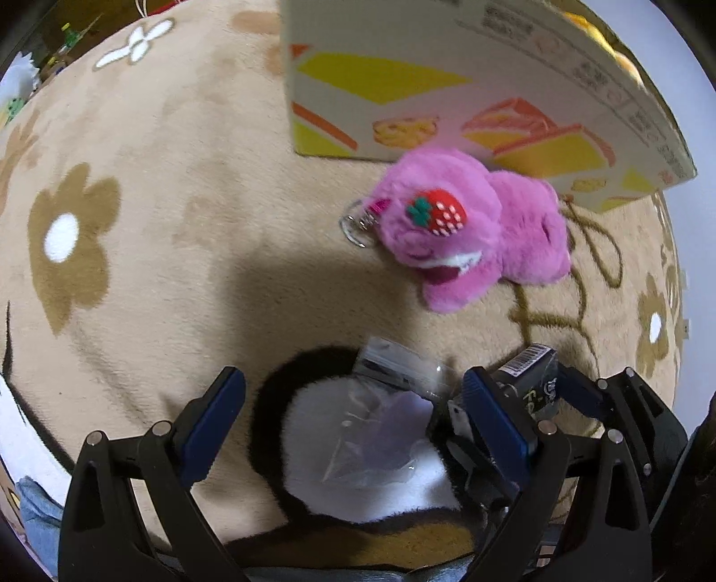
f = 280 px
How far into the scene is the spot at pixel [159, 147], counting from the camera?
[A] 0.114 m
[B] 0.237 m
A
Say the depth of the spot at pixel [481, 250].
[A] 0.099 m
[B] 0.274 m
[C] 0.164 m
A
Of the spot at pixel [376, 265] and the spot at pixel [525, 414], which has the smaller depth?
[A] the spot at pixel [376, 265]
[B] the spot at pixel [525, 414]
B
